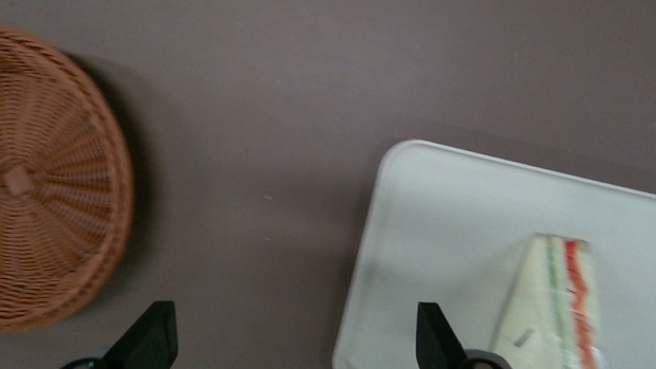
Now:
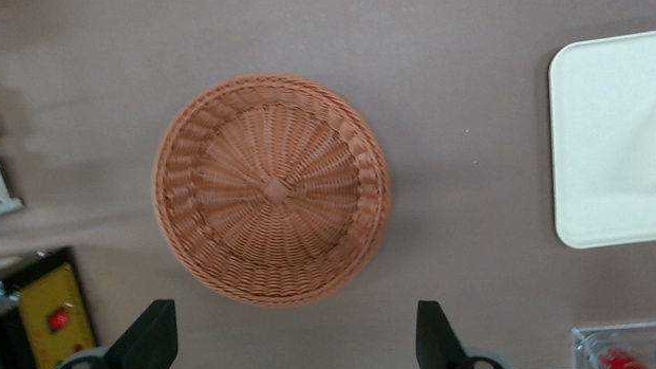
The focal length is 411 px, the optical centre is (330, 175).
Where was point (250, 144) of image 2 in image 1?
[7, 114]
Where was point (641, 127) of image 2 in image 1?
[475, 274]
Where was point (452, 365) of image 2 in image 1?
on the gripper
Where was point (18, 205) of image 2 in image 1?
out of view
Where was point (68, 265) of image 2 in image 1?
out of view
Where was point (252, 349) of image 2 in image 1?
out of view
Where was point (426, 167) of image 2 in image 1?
[207, 222]
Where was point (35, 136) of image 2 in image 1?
out of view
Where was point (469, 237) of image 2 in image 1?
[233, 325]
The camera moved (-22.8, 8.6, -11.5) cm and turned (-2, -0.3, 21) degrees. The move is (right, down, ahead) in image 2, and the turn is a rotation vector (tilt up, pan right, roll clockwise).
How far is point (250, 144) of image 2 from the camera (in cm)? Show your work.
Match in image 1: (7, 114)
Lens distortion: small
With the camera's turn undone = (7, 114) rotated by (2, 0.3, -21) degrees = (7, 219)
Disparity in x = 7 - 250 = -243 px
Pixels from centre = 7 - 330 = -323 px
Depth = (focal length × move right - pixels from centre × move ahead) / disparity = (411 × (-22.8) - (-323) × (-11.5)) / (-243) = (-9370.8 - 3714.5) / (-243) = -13085.3 / (-243) = 53.8 cm
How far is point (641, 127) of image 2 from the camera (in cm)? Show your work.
Match in image 1: (475, 274)
Lens distortion: small
With the camera's turn undone = (475, 274) rotated by (2, 0.3, -21) degrees = (500, 201)
Disparity in x = 500 - 641 = -141 px
Pixels from centre = 500 - 330 = 170 px
Depth = (focal length × move right - pixels from centre × move ahead) / disparity = (411 × (-22.8) - 170 × (-11.5)) / (-141) = (-9370.8 - (-1955)) / (-141) = -7415.8 / (-141) = 52.6 cm
